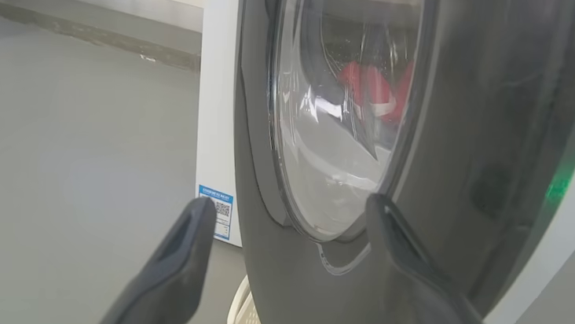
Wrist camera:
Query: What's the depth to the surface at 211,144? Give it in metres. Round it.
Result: 0.64 metres
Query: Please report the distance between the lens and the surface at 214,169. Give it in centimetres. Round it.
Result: 66 centimetres
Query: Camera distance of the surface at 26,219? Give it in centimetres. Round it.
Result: 74 centimetres
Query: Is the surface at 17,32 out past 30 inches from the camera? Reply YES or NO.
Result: YES
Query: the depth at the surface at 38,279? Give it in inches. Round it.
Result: 25 inches
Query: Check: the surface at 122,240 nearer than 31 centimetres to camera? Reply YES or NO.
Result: NO
